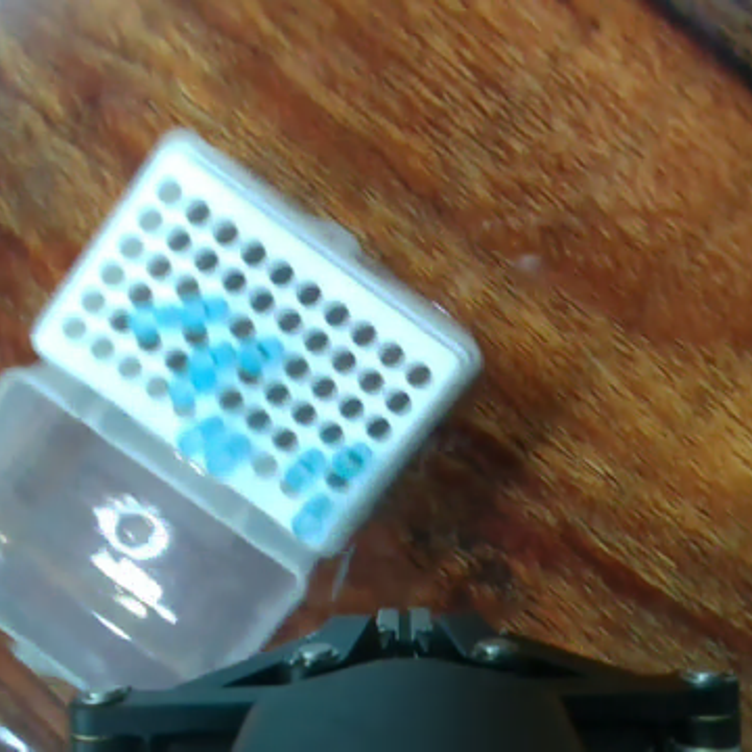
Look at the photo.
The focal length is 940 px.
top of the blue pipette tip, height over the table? 6.6 cm
